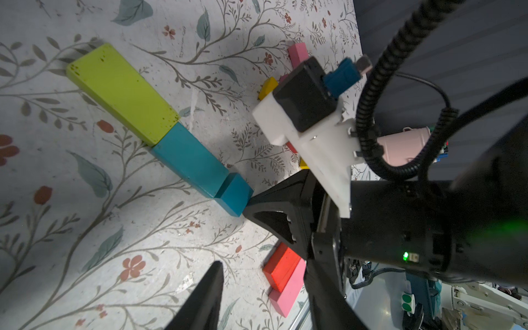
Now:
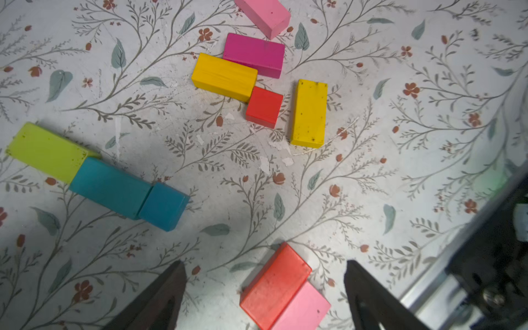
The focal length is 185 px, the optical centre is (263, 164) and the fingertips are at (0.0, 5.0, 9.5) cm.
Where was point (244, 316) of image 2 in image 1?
[262, 284]
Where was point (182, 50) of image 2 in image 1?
[253, 60]
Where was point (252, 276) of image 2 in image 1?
[270, 254]
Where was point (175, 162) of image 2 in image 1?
[236, 154]
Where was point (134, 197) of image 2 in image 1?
[217, 178]
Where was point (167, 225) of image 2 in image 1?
[238, 211]
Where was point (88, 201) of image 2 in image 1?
[155, 166]
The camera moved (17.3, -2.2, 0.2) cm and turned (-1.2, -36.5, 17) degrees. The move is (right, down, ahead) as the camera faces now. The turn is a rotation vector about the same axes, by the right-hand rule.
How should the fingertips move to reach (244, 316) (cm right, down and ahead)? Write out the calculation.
In image 1: (262, 284)
Lens distortion: small
Without the rotation = (262, 284) rotated by (1.2, 36.5, -17) degrees = (447, 288)
Parallax in x = 447 − 244 = 203 px
Pixels from centre = 447 − 263 = 184 px
Depth = (focal length × move right − pixels from centre × move ahead) ÷ parallax = (185 × 17.3 − 184 × 0.2) ÷ 203 = (3200.5 − 36.8) ÷ 203 = 3163.7 ÷ 203 = 15.6 cm
Right of the camera ≈ -1.6 cm
Down from the camera ≈ 12.0 cm
Offset = (right, down, depth) − fingertips = (-1.6, 12.0, 15.6) − (0.0, 5.0, 9.5) = (-1.6, 7.0, 6.1) cm
Between the fingers? no
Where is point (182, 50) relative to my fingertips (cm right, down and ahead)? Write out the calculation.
In image 1: (253, 60)
Lens distortion: small
Without the rotation = (253, 60) rotated by (1.2, 36.5, -17) degrees = (344, 30)
Parallax in x = 344 − 182 = 162 px
Pixels from centre = 344 − 263 = 81 px
Depth = (focal length × move right − pixels from centre × move ahead) ÷ parallax = (185 × 17.3 − 81 × 0.2) ÷ 162 = (3200.5 − 16.2) ÷ 162 = 3184.3 ÷ 162 = 19.7 cm
Right of the camera ≈ -8.7 cm
Down from the camera ≈ -11.5 cm
Offset = (right, down, depth) − fingertips = (-8.7, -11.5, 19.7) − (0.0, 5.0, 9.5) = (-8.7, -16.5, 10.2) cm
Between the fingers? no
